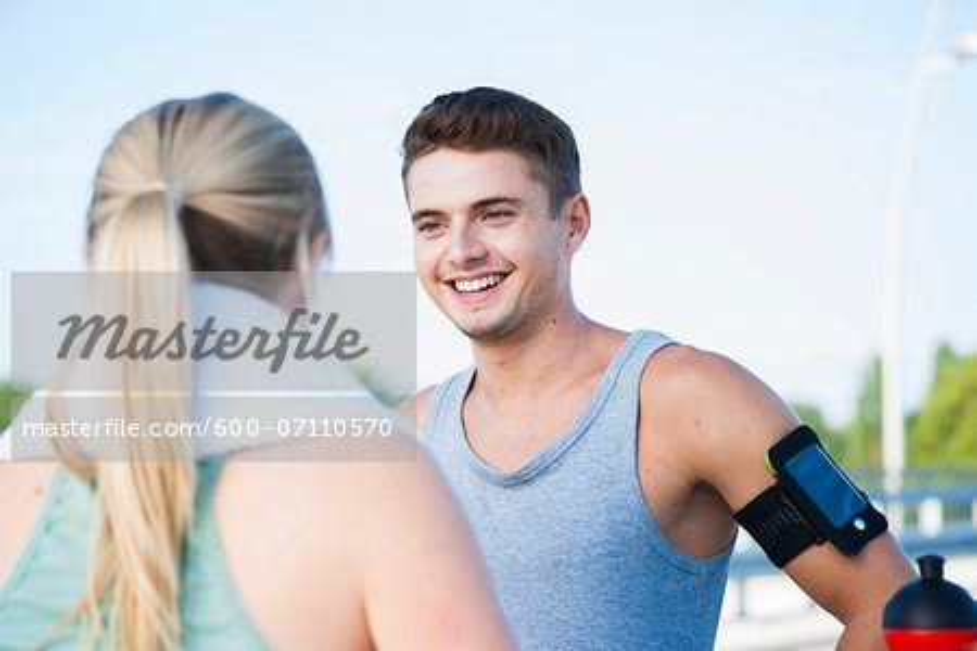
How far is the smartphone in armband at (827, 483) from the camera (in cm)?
274.6
